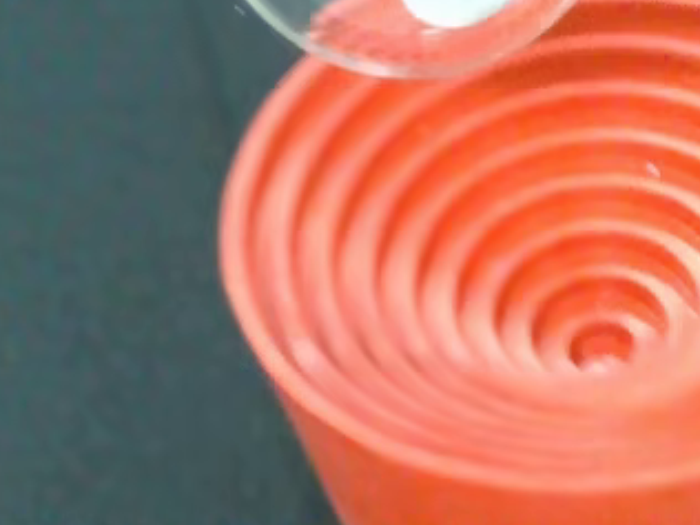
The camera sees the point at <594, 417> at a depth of 0.168 meters.
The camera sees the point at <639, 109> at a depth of 0.199 meters.
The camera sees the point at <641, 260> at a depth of 0.202 meters.
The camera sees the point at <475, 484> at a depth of 0.153 meters.
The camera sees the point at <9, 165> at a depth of 0.274 meters.
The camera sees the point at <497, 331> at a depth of 0.196 meters.
